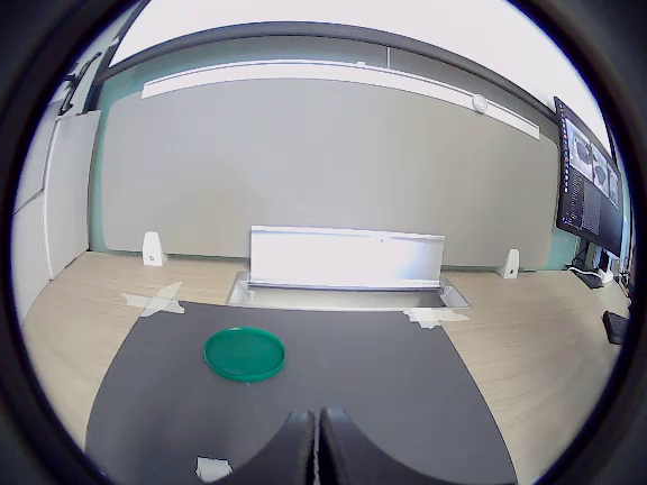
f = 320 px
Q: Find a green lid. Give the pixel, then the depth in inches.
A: (245, 353), 12.0in
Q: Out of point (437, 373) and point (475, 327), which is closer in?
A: Point (437, 373)
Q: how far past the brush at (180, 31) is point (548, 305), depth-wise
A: Not in the image
